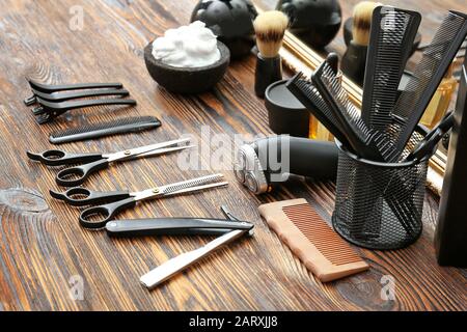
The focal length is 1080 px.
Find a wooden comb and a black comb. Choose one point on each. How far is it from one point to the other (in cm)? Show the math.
Wooden comb: pixel (312, 240), depth ≈ 101.9 cm
Black comb: pixel (386, 62), depth ≈ 100.1 cm
Difference across the image ≈ 17.9 cm
Depth difference = 101.9 - 100.1 = 1.8 cm
Distance = √(difference across the image² + depth difference²) = √(17.9² + 1.8²) = 18.0 cm
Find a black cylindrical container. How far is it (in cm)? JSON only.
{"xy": [380, 198], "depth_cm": 98.4}
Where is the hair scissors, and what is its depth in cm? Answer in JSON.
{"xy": [127, 197], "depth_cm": 108.0}
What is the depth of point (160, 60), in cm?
125.4
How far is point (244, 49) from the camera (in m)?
1.35
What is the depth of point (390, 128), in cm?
102.0
